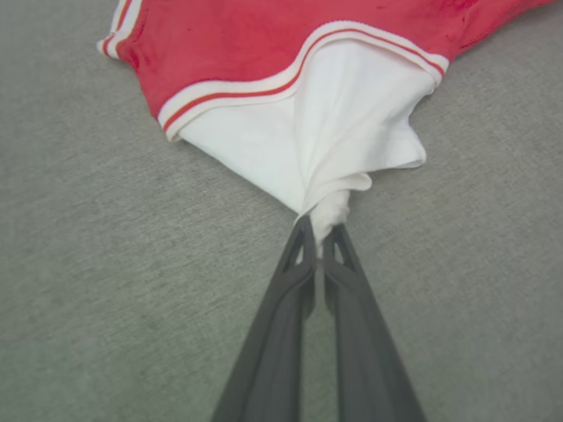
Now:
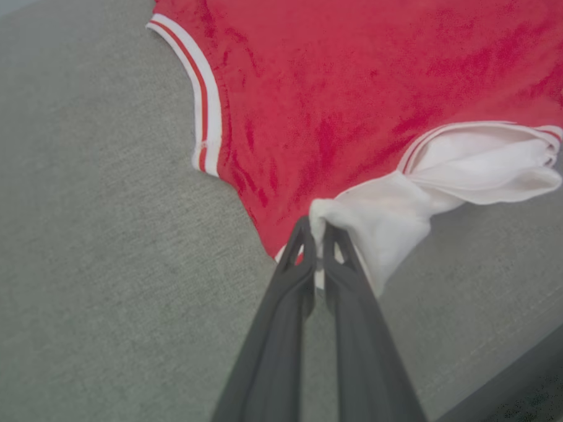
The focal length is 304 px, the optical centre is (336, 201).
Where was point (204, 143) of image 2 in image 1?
moved
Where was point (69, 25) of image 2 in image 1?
[48, 8]
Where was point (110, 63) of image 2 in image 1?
[90, 53]
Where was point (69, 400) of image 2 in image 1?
out of view
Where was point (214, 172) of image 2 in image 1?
moved
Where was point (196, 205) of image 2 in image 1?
[186, 236]
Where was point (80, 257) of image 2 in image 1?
[32, 300]
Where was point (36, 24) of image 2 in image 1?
[11, 7]
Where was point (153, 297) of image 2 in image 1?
[125, 360]
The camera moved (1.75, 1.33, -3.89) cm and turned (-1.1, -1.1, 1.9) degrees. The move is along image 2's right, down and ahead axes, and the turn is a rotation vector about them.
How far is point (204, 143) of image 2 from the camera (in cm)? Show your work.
Match in image 1: it moved, so can't triangulate
Depth ≈ 18.9 cm
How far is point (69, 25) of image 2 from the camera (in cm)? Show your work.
Match in image 1: (48, 8)
Lens distortion: too large to triangulate
Depth ≈ 26.2 cm
